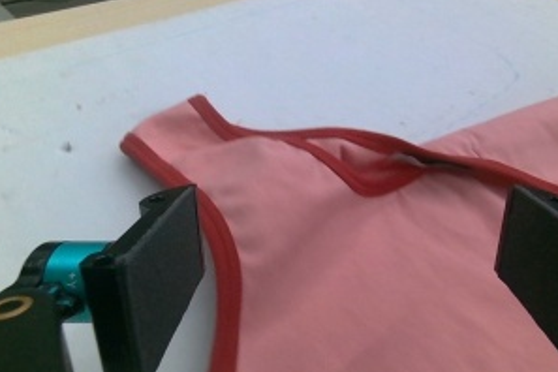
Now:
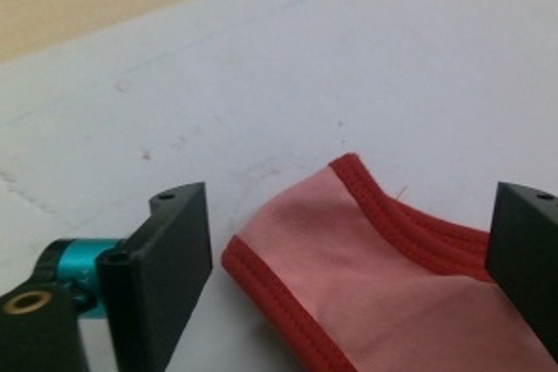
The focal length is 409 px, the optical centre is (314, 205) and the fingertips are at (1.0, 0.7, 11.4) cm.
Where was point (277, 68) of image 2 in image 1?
[167, 66]
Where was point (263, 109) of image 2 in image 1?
[156, 85]
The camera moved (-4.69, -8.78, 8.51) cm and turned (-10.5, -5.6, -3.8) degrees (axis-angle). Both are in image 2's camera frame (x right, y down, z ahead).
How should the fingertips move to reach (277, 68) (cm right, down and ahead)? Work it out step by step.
Same point in image 1: (167, 66)
Lens distortion: small
Without the rotation = (167, 66) rotated by (10.5, 5.6, 3.8) degrees = (213, -27)
Disparity in y = -27 − 68 = -95 px
Pixels from centre = -27 − 205 = -232 px
Depth = (focal length × move down − pixels from centre × move ahead) / disparity = (409 × (-8.78) − (-232) × 8.51) / (-95) = (-3591.02 − (-1974.32)) / (-95) = -1616.7 / (-95) = 17.0 cm
Right of the camera = (x − centre x) × depth / focal length = (277 − 314) × 17.0 / 409 = -1.5 cm
Down from the camera = (y − centre y) × depth / focal length = (68 − 205) × 17.0 / 409 = -5.7 cm
Offset = (right, down, depth) − fingertips = (-1.5, -5.7, 17.0) − (1.0, 0.7, 11.4) = (-2.5, -6.4, 5.6) cm
Between the fingers? no
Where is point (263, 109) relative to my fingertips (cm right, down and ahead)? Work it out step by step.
Same point in image 1: (156, 85)
Lens distortion: small
Without the rotation = (156, 85) rotated by (10.5, 5.6, 3.8) degrees = (201, -6)
Disparity in y = -6 − 109 = -115 px
Pixels from centre = -6 − 205 = -211 px
Depth = (focal length × move down − pixels from centre × move ahead) / disparity = (409 × (-8.78) − (-211) × 8.51) / (-115) = (-3591.02 − (-1795.61)) / (-115) = -1795.41 / (-115) = 15.6 cm
Right of the camera = (x − centre x) × depth / focal length = (263 − 314) × 15.6 / 409 = -1.9 cm
Down from the camera = (y − centre y) × depth / focal length = (109 − 205) × 15.6 / 409 = -3.7 cm
Offset = (right, down, depth) − fingertips = (-1.9, -3.7, 15.6) − (1.0, 0.7, 11.4) = (-2.9, -4.4, 4.2) cm
Between the fingers? no
